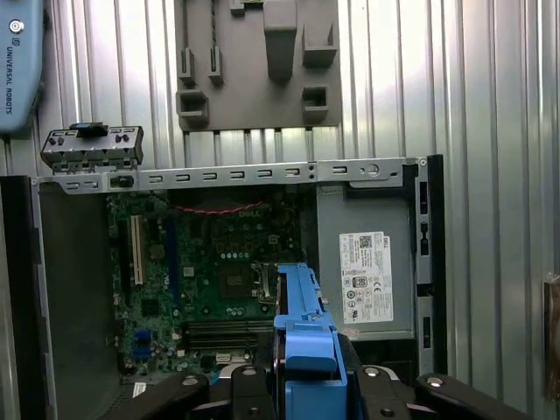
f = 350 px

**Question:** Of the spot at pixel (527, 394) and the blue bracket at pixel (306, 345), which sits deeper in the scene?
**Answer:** the spot at pixel (527, 394)

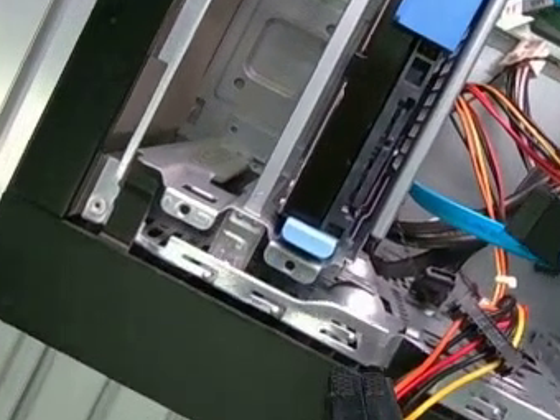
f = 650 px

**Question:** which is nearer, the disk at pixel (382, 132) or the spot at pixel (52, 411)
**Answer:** the disk at pixel (382, 132)

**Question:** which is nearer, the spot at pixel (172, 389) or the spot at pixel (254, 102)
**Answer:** the spot at pixel (172, 389)

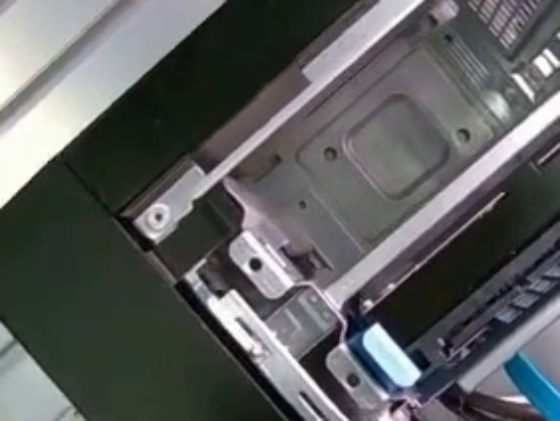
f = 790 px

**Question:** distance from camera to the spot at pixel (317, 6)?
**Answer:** 17.4 centimeters

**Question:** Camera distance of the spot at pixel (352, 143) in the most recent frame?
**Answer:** 34.2 centimeters

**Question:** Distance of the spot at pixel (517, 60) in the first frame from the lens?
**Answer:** 43.7 centimeters

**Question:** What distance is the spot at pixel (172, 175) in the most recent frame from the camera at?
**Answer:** 17.9 centimeters

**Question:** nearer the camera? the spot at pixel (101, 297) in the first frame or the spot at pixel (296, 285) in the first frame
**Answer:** the spot at pixel (296, 285) in the first frame

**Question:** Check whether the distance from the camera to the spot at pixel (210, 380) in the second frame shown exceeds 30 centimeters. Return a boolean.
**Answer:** false

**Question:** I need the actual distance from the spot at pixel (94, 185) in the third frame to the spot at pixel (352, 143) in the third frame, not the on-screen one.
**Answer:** 18.1 centimeters

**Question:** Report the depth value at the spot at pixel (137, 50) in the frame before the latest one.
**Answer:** 17.9 centimeters

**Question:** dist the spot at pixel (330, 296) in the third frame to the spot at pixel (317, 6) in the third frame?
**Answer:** 6.6 centimeters

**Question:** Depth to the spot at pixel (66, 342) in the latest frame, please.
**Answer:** 17.7 centimeters

